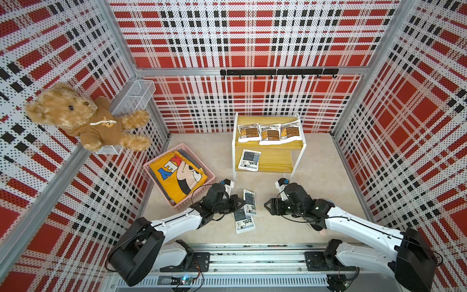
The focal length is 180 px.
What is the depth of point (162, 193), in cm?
87.2
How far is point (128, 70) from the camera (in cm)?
88.7
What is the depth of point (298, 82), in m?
0.99
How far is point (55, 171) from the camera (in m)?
0.54
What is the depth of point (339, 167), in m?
1.07
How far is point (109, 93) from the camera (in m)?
0.76
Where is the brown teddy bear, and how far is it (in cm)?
(95, 123), 55.6 cm
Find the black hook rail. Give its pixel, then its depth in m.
(318, 72), 0.906 m
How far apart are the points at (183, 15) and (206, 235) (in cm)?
97.0
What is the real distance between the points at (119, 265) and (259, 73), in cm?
90.0
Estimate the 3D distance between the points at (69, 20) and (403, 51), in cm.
125.7
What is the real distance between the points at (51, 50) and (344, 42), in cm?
110.7
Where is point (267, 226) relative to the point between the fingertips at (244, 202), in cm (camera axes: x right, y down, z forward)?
10.4, 10.8, -1.5
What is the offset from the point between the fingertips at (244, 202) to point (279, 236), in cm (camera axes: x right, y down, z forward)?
16.1, 14.9, -2.5
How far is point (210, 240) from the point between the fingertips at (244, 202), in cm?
22.6
